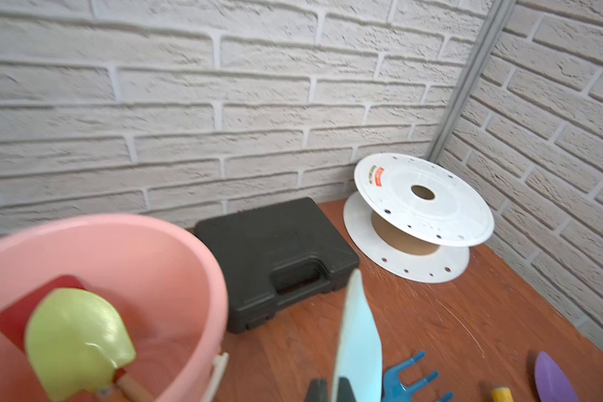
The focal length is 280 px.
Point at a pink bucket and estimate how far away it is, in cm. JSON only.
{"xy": [136, 260], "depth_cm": 30.7}
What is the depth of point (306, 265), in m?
0.462
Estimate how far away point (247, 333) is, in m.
0.414
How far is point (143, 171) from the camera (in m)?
0.470
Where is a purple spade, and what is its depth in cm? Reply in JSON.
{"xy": [559, 400], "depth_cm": 44.4}
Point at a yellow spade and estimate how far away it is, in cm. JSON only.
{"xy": [78, 344], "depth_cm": 27.2}
